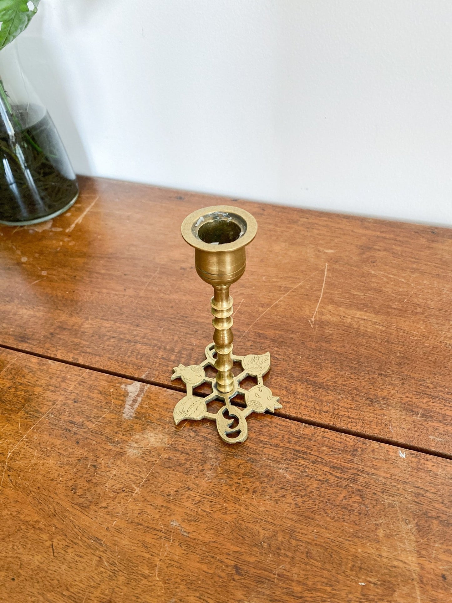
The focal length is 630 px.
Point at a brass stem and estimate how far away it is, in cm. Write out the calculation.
Pixel: (222, 336)
Opposite edges: (221, 284), (225, 393)
Span in the image = √((225 − 221)² + (393 − 284)²) = 109 px
True span ≈ 7.2 cm
Depth = focal length × true span ÷ span in the image = 630 × 7.2 ÷ 109 = 41.6 cm
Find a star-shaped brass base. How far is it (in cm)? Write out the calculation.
Pixel: (228, 411)
Opposite edges: (176, 404), (277, 397)
Span in the image = √((277 − 176)² + (404 − 397)²) = 101 px
True span ≈ 7.1 cm
Depth = focal length × true span ÷ span in the image = 630 × 7.1 ÷ 101 = 44.3 cm
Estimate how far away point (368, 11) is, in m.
0.493
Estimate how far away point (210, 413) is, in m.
0.440
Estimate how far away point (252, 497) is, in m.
0.399
